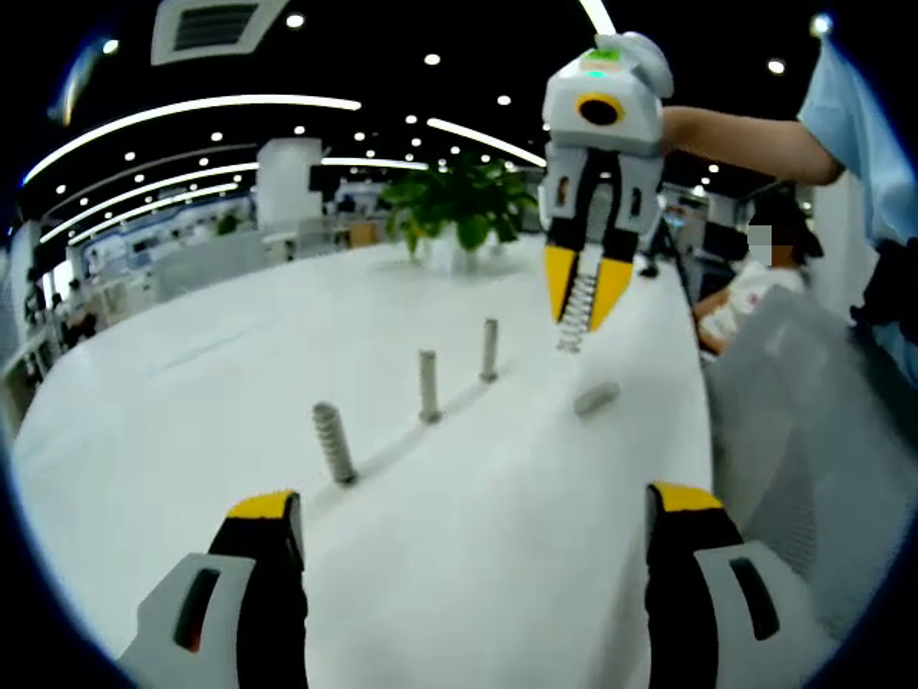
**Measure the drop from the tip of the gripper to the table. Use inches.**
1.9 inches.

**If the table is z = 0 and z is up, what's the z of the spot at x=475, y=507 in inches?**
0.0 inches.

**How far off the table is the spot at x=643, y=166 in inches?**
7.7 inches.

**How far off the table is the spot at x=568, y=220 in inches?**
5.9 inches.

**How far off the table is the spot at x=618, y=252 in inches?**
5.3 inches.

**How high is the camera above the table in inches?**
6.0 inches.

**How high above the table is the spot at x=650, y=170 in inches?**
7.7 inches.

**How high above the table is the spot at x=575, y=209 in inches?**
6.2 inches.

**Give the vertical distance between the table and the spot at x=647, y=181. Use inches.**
7.3 inches.

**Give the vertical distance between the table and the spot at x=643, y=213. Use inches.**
6.4 inches.

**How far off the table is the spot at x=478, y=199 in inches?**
7.0 inches.

